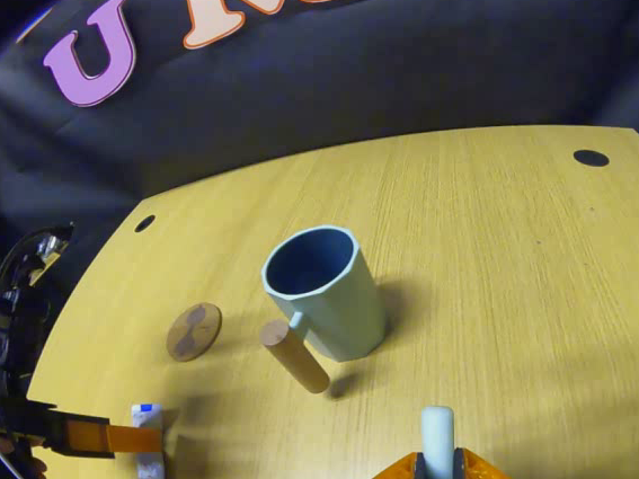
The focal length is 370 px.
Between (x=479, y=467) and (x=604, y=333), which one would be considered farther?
(x=604, y=333)

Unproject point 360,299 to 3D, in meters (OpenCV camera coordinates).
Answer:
(0.029, 0.049, 0.262)

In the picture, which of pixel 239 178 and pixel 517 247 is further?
pixel 239 178

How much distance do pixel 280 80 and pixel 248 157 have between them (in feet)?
0.62

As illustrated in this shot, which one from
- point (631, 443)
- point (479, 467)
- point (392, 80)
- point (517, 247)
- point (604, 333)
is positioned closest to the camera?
point (479, 467)

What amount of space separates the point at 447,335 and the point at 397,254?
5.02 inches

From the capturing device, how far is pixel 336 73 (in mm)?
573

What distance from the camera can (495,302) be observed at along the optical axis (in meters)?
0.28

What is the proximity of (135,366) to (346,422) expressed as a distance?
30.2 centimetres

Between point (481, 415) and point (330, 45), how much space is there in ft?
2.04

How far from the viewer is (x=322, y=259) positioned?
1.010 feet

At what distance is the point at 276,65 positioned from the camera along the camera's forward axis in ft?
1.89

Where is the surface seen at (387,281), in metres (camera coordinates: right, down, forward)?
(0.066, 0.046, 0.352)

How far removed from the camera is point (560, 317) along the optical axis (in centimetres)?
24.5

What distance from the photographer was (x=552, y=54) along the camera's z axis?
45.3cm

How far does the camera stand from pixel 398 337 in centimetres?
29.2

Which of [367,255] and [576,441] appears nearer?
[576,441]

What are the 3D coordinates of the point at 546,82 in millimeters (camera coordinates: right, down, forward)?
(348, -334, 491)

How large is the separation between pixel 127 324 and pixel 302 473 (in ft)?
1.24

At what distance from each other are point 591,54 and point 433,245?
505mm

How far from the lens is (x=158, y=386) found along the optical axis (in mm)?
356

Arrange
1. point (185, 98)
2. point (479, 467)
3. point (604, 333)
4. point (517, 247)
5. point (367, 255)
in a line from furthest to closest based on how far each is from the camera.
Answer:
point (185, 98), point (367, 255), point (517, 247), point (604, 333), point (479, 467)

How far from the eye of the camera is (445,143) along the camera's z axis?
22.06 inches
